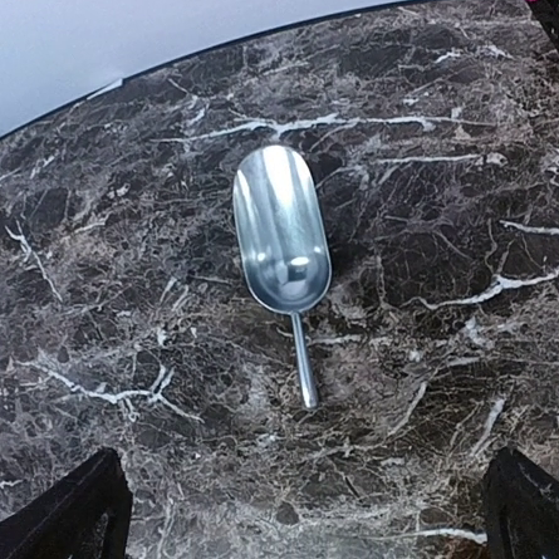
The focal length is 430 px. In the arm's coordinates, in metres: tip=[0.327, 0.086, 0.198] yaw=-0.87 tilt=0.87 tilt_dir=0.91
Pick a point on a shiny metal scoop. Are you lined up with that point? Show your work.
Shiny metal scoop: at (275, 206)
Where the gripper would land, going straight down: (377, 448)
Error right in the image: about -0.053 m
Error up in the image: about 0.154 m
Image right, in the arm's axes = (cos(yaw), sin(yaw)) = (cos(-0.87), sin(-0.87)) = (0.645, -0.764)
Image up, in the arm's axes = (-sin(yaw), cos(yaw)) = (0.764, 0.645)
Move = error right * image right + error up * image up = -0.053 * (0.645, -0.764) + 0.154 * (0.764, 0.645) = (0.083, 0.140) m
Goal = tip + move = (0.327, 0.086) + (0.083, 0.140) = (0.410, 0.226) m
Distance to move = sqrt(0.083^2 + 0.140^2) = 0.163 m
Lined up (within 0.02 m)? 0.163 >= 0.02, so no
